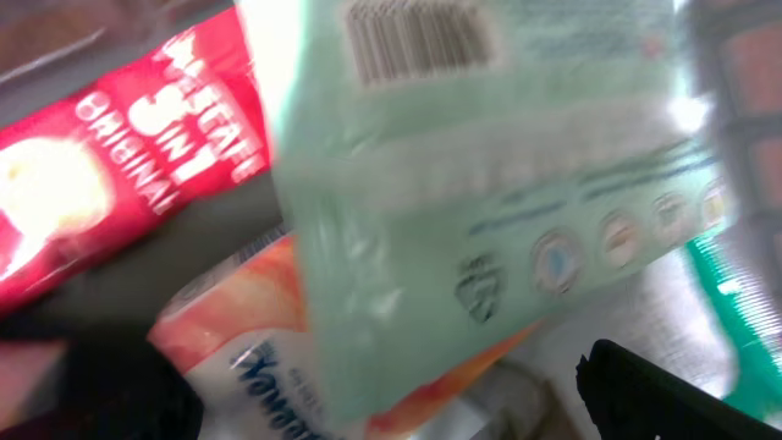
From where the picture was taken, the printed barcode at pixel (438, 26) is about 86 mm away.
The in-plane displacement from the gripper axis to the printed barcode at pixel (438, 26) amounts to 10 mm to the right and 72 mm up.
